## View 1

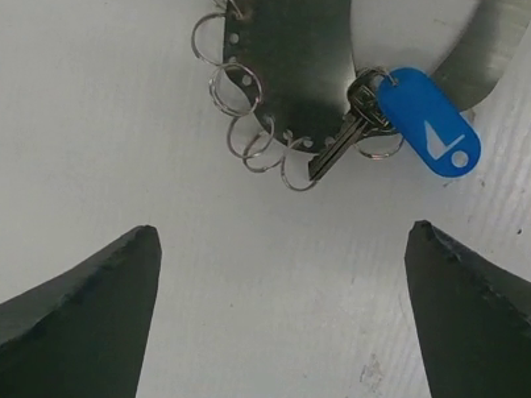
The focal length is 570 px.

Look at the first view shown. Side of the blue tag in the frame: right.
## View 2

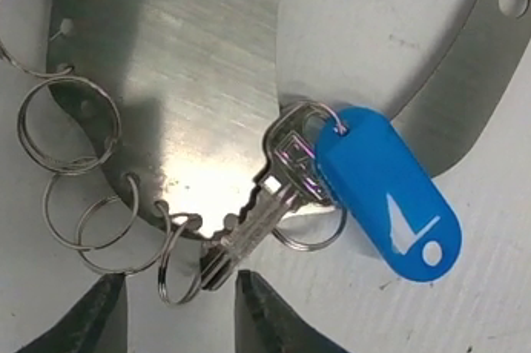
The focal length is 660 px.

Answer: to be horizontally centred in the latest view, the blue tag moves left.
